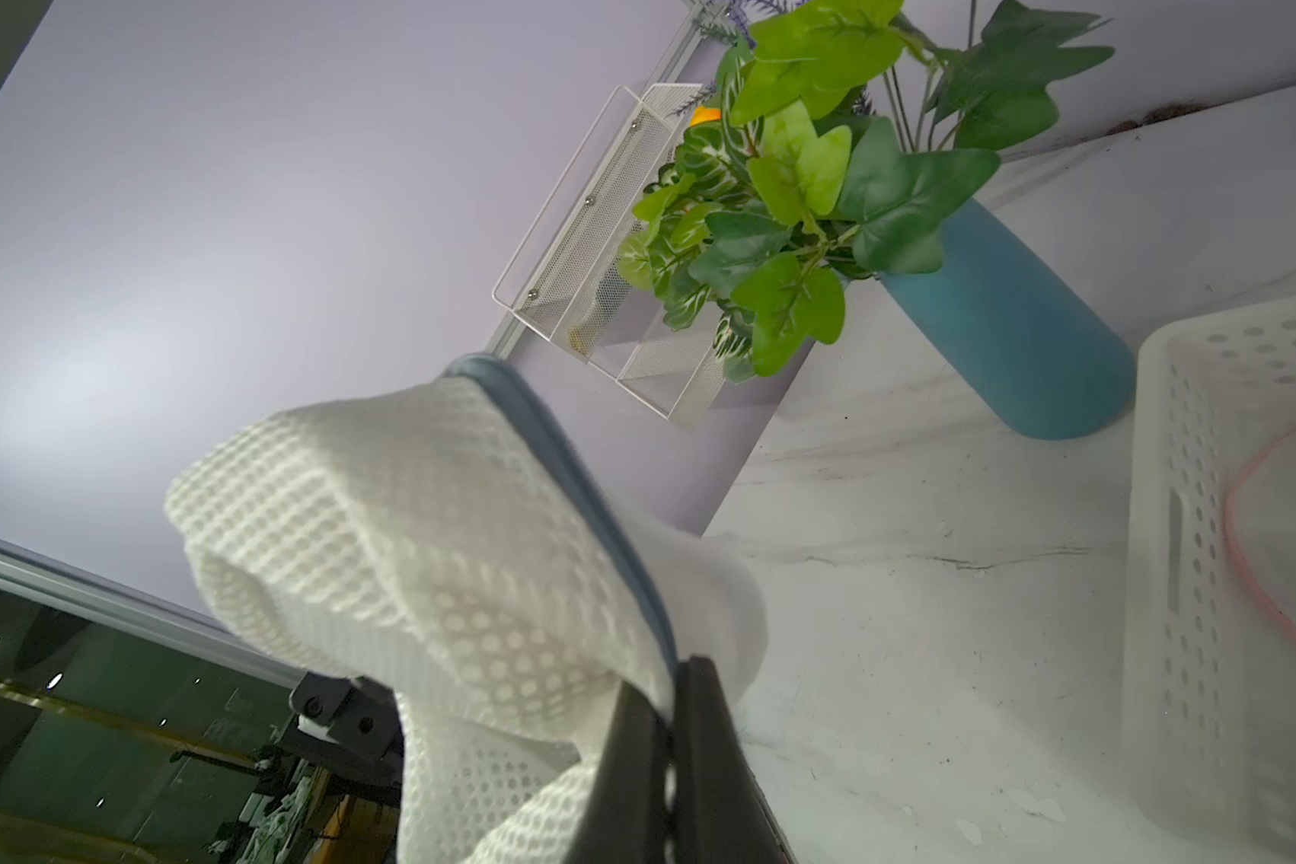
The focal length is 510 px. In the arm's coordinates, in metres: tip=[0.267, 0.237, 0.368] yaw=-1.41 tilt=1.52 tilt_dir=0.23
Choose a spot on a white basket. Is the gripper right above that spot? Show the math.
White basket: at (1265, 747)
Spot straight below the gripper: (668, 688)
Offset right in the picture: about 0.050 m
Offset up in the picture: about 0.084 m (as if seen from straight overhead; perspective puts the point's pixel below the landing spot)
Picture right, in the arm's axes = (cos(yaw), sin(yaw)) = (cos(-1.41), sin(-1.41)) = (0.160, -0.987)
Picture up, in the arm's axes = (-sin(yaw), cos(yaw)) = (0.987, 0.160)
Move = offset right * picture right + offset up * picture up = 0.050 * (0.160, -0.987) + 0.084 * (0.987, 0.160) = (0.091, -0.036) m
Goal = tip + move = (0.267, 0.237) + (0.091, -0.036) = (0.358, 0.201) m
Length of the move = sqrt(0.091^2 + (-0.036)^2) = 0.098 m
Lined up (within 0.02 m)? 0.098 >= 0.02, so no
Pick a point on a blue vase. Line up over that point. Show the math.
Blue vase: at (1001, 317)
Spot straight below the gripper: (668, 688)
Offset right in the picture: about 0.109 m
Offset up in the picture: about 0.273 m
Picture right, in the arm's axes = (cos(yaw), sin(yaw)) = (cos(-1.41), sin(-1.41)) = (0.160, -0.987)
Picture up, in the arm's axes = (-sin(yaw), cos(yaw)) = (0.987, 0.160)
Move = offset right * picture right + offset up * picture up = 0.109 * (0.160, -0.987) + 0.273 * (0.987, 0.160) = (0.287, -0.064) m
Goal = tip + move = (0.267, 0.237) + (0.287, -0.064) = (0.554, 0.173) m
Length of the move = sqrt(0.287^2 + (-0.064)^2) = 0.294 m
Lined up before moving (within 0.02 m)? 0.294 >= 0.02, so no
